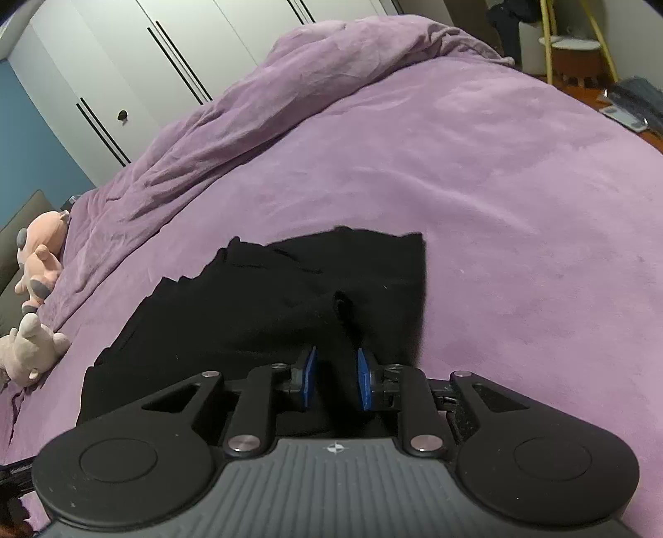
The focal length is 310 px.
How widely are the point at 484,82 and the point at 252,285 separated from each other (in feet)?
1.373

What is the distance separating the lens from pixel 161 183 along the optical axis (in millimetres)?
637

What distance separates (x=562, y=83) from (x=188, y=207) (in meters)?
1.922

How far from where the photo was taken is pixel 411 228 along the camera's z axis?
0.721 feet

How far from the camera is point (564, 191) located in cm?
16.7

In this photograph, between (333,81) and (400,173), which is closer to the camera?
(400,173)

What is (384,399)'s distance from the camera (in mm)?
92

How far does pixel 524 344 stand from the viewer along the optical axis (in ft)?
0.426

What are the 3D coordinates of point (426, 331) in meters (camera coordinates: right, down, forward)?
(0.051, 0.028, 0.164)

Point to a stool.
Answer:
[576,54]

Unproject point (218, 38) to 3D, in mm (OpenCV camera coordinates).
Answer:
(-694, -1457, 1330)

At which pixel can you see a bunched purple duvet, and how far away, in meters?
(331,62), 0.539 meters

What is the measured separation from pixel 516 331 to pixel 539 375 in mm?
28

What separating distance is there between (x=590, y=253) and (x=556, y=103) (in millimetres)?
243

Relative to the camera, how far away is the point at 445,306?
0.549ft

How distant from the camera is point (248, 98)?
1.876ft

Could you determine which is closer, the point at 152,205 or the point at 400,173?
the point at 400,173

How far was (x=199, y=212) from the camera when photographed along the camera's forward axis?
0.530m

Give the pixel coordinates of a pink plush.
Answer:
(42, 252)

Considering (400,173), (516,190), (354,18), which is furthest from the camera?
(354,18)
